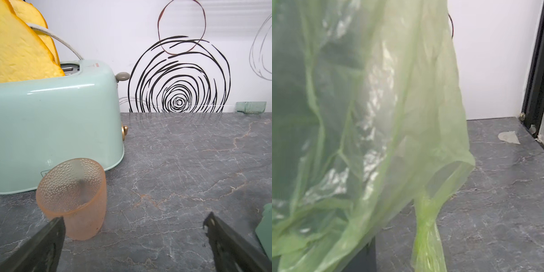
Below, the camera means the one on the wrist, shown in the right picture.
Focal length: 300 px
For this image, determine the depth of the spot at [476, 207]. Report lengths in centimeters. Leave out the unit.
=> 32.8
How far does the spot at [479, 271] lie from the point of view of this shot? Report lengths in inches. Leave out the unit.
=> 10.0
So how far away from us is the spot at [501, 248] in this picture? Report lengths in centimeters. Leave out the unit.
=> 27.6
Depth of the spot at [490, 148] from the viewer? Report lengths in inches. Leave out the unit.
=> 17.2
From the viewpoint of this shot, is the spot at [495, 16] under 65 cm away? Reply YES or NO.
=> YES.
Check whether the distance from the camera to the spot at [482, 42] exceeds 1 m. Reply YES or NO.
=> NO.
